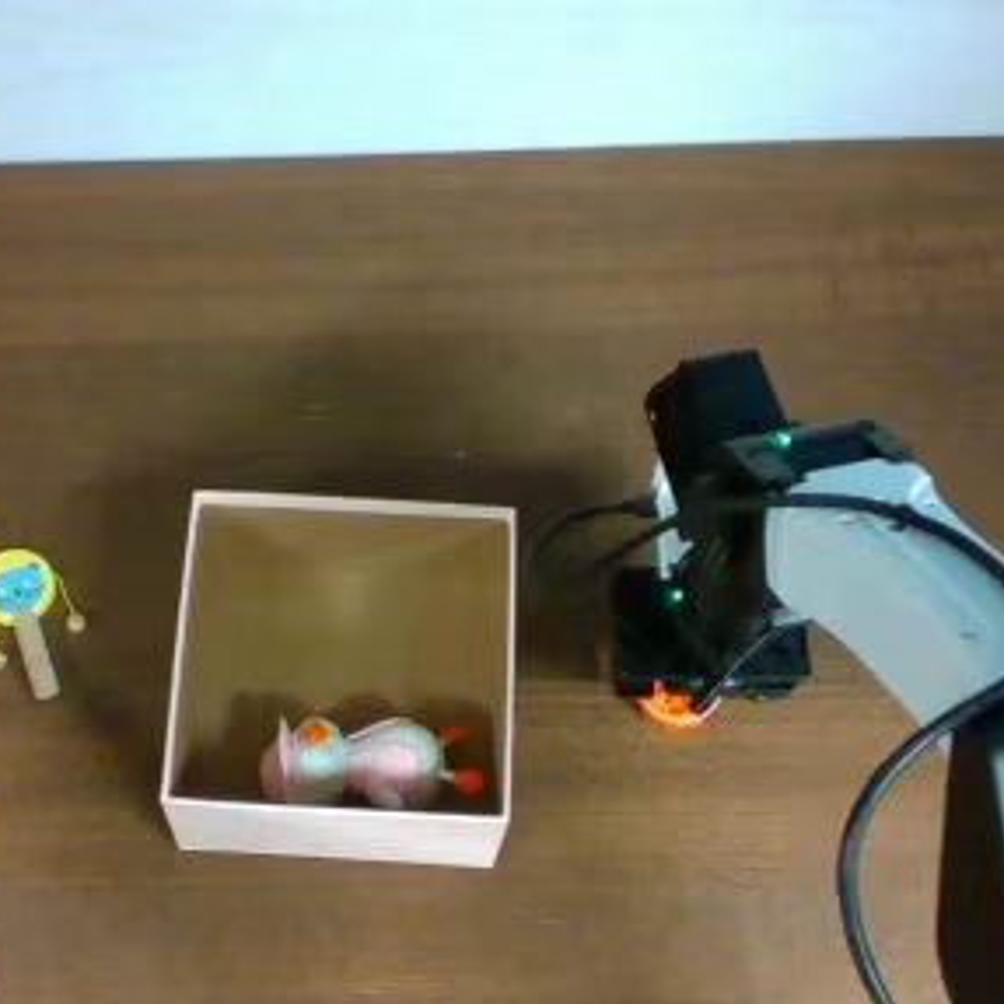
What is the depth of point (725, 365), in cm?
76.9
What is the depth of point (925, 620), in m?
0.57
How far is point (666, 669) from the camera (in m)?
0.84
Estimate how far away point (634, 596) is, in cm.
85.7
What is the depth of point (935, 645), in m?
0.56
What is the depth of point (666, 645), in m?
0.85
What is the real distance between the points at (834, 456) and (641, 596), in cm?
19.6
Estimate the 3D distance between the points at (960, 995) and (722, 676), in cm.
31.6
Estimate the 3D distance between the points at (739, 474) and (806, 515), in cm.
5.3
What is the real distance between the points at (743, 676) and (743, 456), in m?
0.19
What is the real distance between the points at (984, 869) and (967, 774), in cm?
3.1
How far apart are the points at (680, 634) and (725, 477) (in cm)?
15.0
